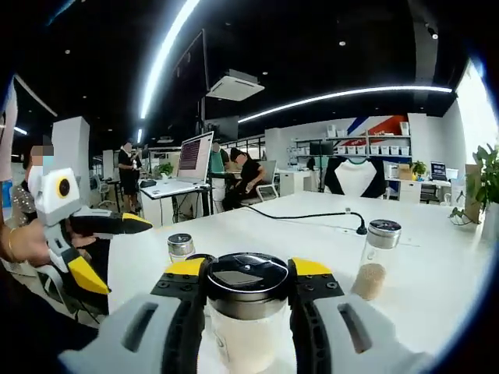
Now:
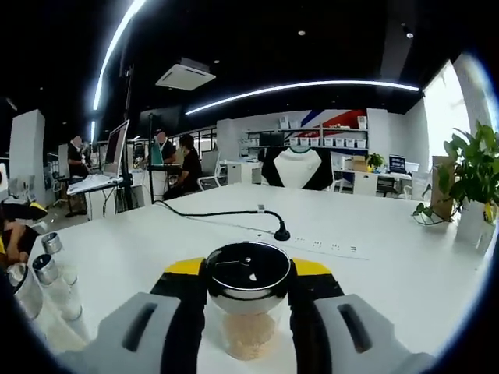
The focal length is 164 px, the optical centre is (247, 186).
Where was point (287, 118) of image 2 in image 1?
[334, 126]
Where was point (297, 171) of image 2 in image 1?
[355, 180]
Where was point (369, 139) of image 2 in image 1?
[412, 146]
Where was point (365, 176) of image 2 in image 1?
[410, 184]
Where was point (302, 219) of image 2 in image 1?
[370, 220]
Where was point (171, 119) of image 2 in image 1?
[230, 129]
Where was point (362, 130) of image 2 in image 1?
[405, 136]
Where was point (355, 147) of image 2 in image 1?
[399, 155]
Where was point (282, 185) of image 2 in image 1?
[343, 193]
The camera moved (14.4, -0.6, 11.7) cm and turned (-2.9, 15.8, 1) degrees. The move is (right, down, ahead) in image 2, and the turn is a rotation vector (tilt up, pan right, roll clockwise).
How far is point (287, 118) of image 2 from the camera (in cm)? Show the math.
In image 1: (334, 126)
Lens distortion: too large to triangulate
Estimated depth ≈ 478.3 cm
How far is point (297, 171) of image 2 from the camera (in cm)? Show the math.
In image 1: (355, 180)
Lens distortion: too large to triangulate
Estimated depth ≈ 100.5 cm
